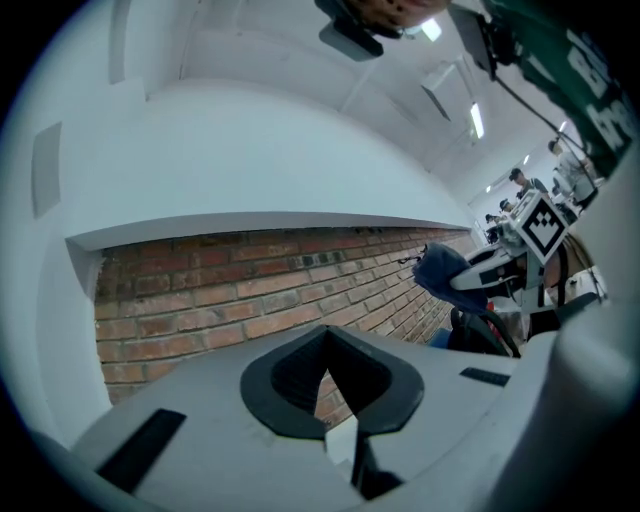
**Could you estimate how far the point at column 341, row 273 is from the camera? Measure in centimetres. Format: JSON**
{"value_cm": 59.2}

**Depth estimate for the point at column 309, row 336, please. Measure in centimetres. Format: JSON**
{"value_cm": 8.8}

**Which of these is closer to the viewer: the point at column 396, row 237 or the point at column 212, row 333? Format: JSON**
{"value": "point at column 212, row 333"}

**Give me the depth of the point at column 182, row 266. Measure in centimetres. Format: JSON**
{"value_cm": 34.8}

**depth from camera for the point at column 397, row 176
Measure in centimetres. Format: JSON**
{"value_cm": 105.0}

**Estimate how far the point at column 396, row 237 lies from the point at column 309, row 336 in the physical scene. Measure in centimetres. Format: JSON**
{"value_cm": 96.1}

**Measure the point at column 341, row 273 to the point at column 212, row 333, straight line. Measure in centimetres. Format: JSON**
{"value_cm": 47.5}

